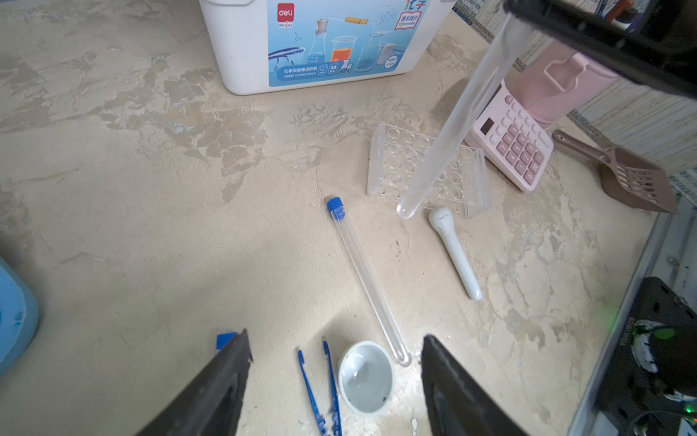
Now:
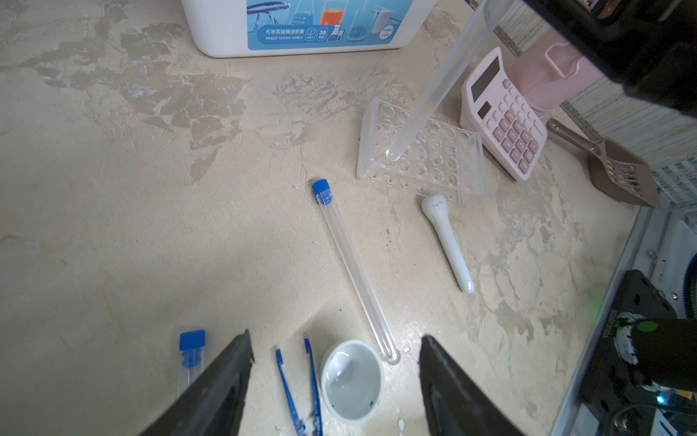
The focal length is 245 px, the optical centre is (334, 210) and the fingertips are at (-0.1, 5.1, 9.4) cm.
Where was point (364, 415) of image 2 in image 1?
[378, 409]
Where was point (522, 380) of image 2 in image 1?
[534, 386]
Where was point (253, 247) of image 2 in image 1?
[276, 259]
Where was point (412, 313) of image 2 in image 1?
[422, 319]
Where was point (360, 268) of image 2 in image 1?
[372, 277]
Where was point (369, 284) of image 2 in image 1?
[380, 292]
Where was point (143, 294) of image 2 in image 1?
[186, 301]
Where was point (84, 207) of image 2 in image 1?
[137, 228]
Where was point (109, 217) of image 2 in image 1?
[158, 235]
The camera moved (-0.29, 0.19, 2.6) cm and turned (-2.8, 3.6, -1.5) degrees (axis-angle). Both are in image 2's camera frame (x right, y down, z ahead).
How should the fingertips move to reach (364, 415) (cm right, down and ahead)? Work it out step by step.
Match in image 1: (378, 409)
Lens distortion: small
With the camera's turn undone = (378, 409) rotated by (2.8, -3.6, 1.5) degrees = (356, 389)
Disparity in y = 389 - 415 = -26 px
Pixels from centre = 389 - 210 = 179 px
Depth = (focal length * move down - pixels from centre * move ahead) / disparity = (245 * 0.19 - 179 * 2.6) / (-26) = (46.55 - 465.4) / (-26) = -418.85 / (-26) = 16.1 cm
Right of the camera ~ 2.0 cm
Down from the camera ~ 12.6 cm
Offset = (right, down, depth) - fingertips = (2.0, 12.6, 16.1) - (-0.1, 5.1, 9.4) = (2.1, 7.5, 6.7) cm
Between the fingers? no
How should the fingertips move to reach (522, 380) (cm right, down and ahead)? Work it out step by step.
Match in image 1: (534, 386)
Lens distortion: small
With the camera's turn undone = (534, 386) rotated by (2.8, -3.6, 1.5) degrees = (500, 366)
Disparity in x = 500 - 522 = -22 px
Pixels from centre = 500 - 334 = 166 px
Depth = (focal length * move right - pixels from centre * move ahead) / disparity = (245 * (-0.29) - 166 * 2.6) / (-22) = (-71.05 - 431.6) / (-22) = -502.65 / (-22) = 22.8 cm
Right of the camera ~ 17.6 cm
Down from the camera ~ 14.9 cm
Offset = (right, down, depth) - fingertips = (17.6, 14.9, 22.8) - (-0.1, 5.1, 9.4) = (17.7, 9.8, 13.4) cm
Between the fingers? no
